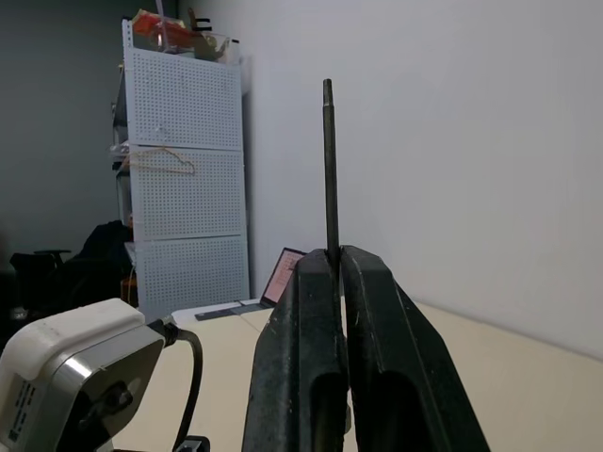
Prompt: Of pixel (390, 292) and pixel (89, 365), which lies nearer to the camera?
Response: pixel (390, 292)

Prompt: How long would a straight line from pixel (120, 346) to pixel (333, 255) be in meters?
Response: around 0.087 m

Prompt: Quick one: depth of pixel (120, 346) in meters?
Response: around 0.131 m

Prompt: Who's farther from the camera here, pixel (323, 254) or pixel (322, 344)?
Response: pixel (323, 254)

